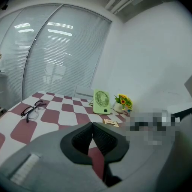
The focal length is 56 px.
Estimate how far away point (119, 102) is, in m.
0.448
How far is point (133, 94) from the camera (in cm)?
49.9
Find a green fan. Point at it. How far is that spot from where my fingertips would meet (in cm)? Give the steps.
Where the fingertips would meet: pixel (96, 121), depth ≈ 11.0 cm
Green fan: pixel (101, 101), depth ≈ 35.5 cm
Forward = object depth − fingertip depth = 35.5 − 11.0 = 24.5 cm
Right of the fingertips ≈ 5.0 cm
Down from the fingertips ≈ -1.7 cm
Total distance = √(forward² + right² + down²) = √(24.5² + 5.0² + (-1.7)²) = 25.1 cm
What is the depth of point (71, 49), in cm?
64.9
